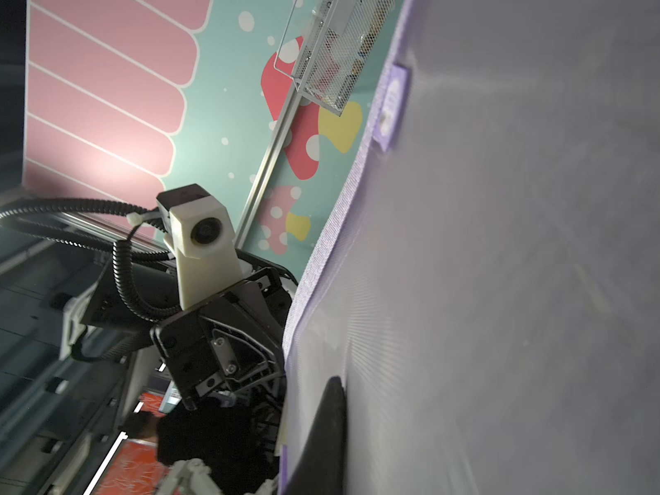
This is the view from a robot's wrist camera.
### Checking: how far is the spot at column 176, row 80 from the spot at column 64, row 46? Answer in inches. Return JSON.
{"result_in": 8.4}

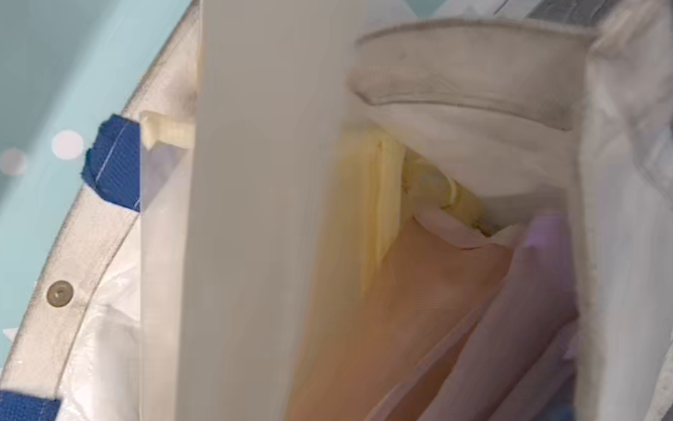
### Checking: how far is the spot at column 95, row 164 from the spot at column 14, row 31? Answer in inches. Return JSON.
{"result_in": 4.5}

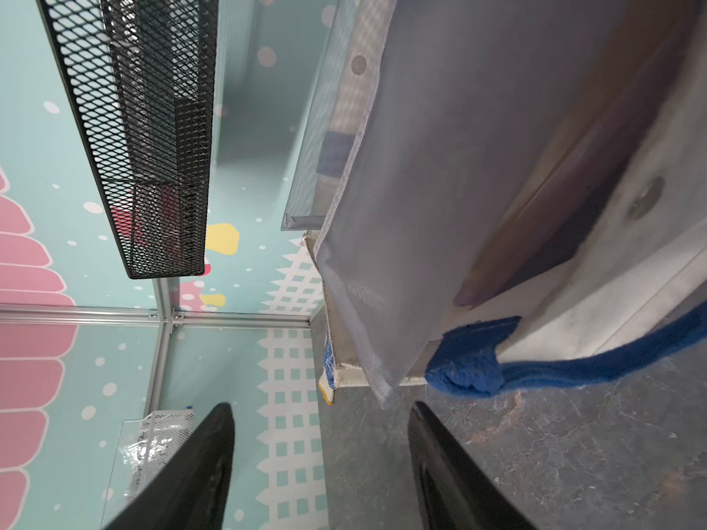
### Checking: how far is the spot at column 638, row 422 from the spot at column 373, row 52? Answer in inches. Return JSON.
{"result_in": 13.5}

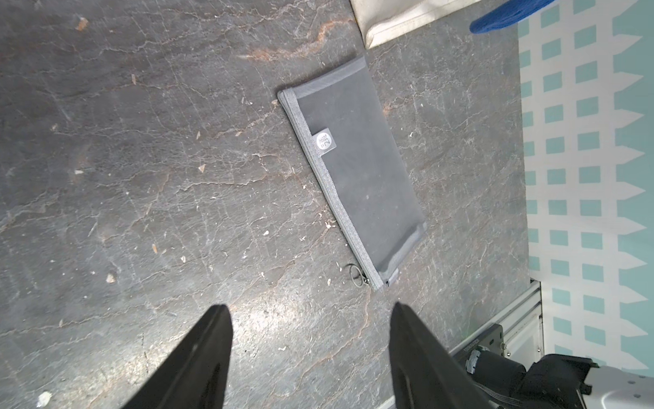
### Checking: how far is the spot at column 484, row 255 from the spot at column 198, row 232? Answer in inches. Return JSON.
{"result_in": 18.8}

